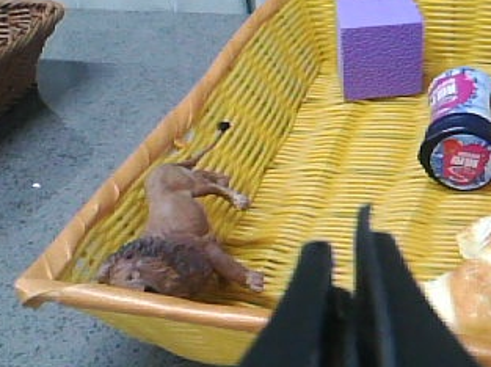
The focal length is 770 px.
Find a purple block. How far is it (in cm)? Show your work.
Location: (380, 25)
Edge pixels: (337, 47), (422, 45)
Apparent span = √((422 − 337)² + (47 − 45)²) = 85 px
Actual span ≈ 6.2 cm
Depth = focal length × actual span ÷ apparent span = 770 × 6.2 ÷ 85 = 56.2 cm
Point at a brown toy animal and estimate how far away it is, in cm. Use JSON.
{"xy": [178, 256], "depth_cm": 35.8}
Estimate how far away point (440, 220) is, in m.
0.45
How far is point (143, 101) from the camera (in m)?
0.64
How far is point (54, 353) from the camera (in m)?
0.38
